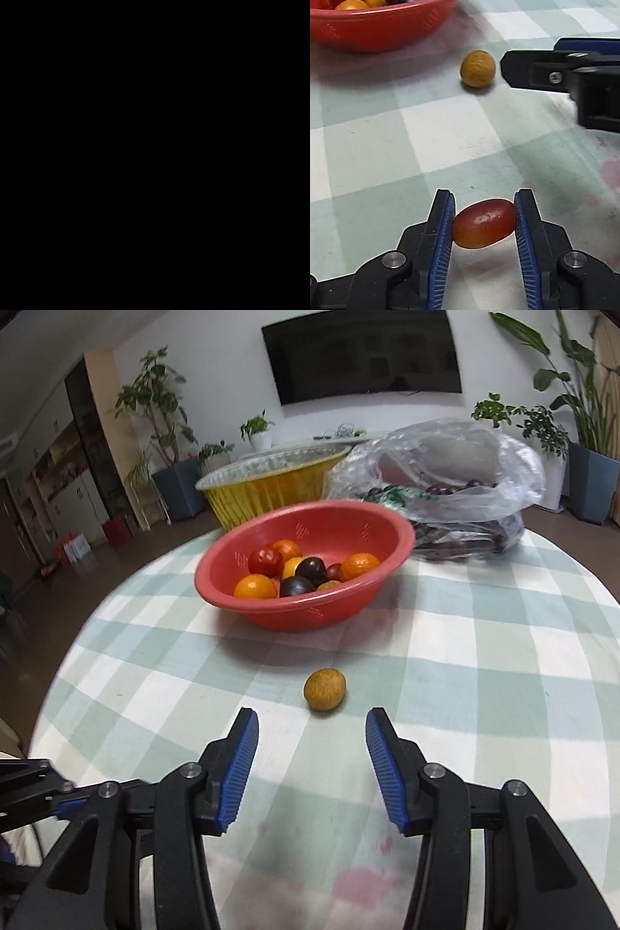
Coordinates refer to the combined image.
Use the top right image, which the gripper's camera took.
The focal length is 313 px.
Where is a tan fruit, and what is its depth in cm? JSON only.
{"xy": [477, 68], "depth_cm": 21.6}
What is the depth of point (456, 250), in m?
0.146
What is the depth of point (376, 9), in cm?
18.5
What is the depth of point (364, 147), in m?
0.181
